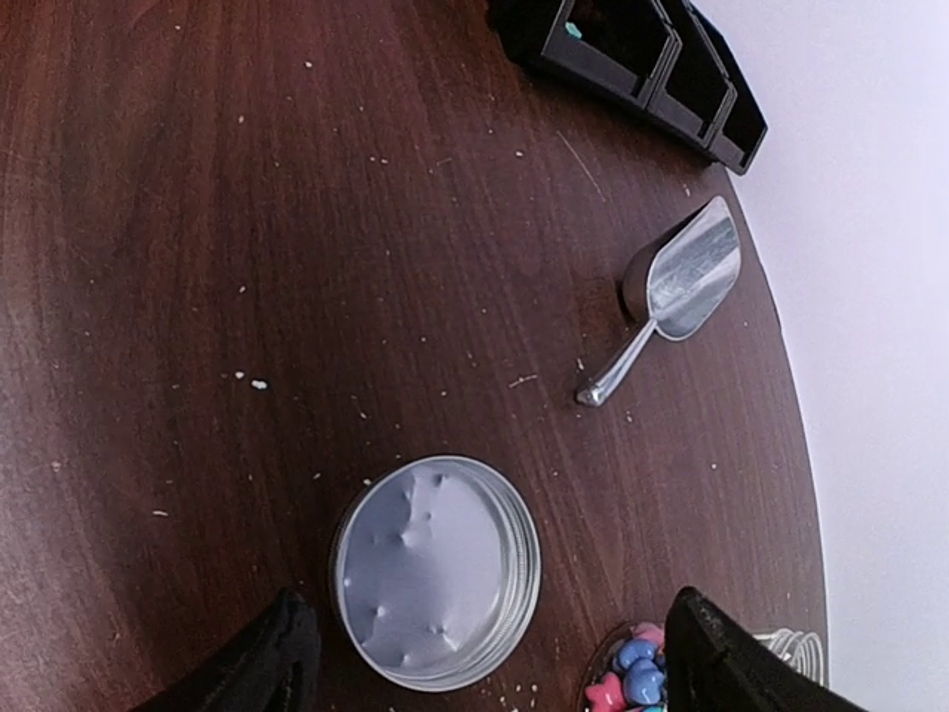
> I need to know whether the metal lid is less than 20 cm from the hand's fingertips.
yes
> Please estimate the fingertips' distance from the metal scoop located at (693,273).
24.6 cm, roughly.
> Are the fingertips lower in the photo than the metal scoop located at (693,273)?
Yes.
